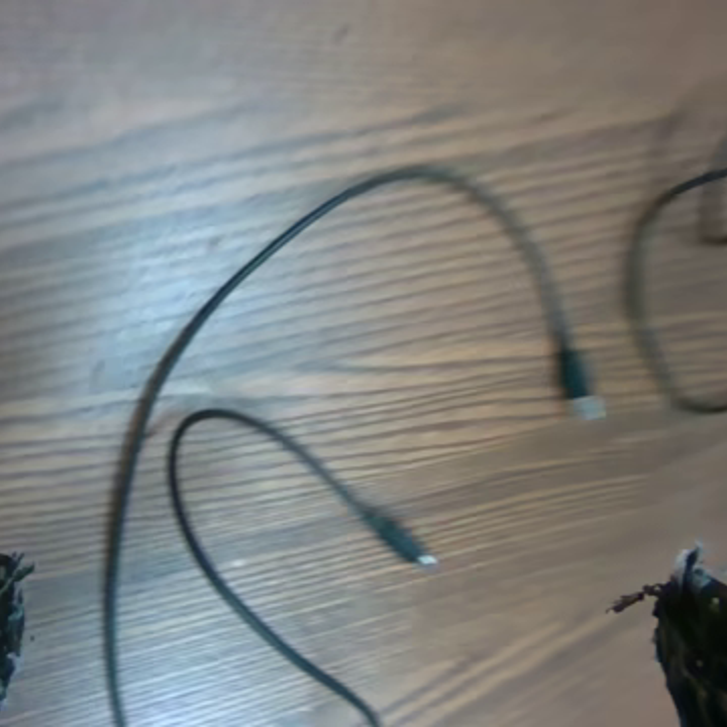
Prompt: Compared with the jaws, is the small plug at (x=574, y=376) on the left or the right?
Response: right

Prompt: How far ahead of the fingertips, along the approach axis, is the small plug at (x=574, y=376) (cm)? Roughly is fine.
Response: 26

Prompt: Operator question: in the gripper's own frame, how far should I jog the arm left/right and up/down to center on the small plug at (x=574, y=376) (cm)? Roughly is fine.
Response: 13 to the right, then 9 down

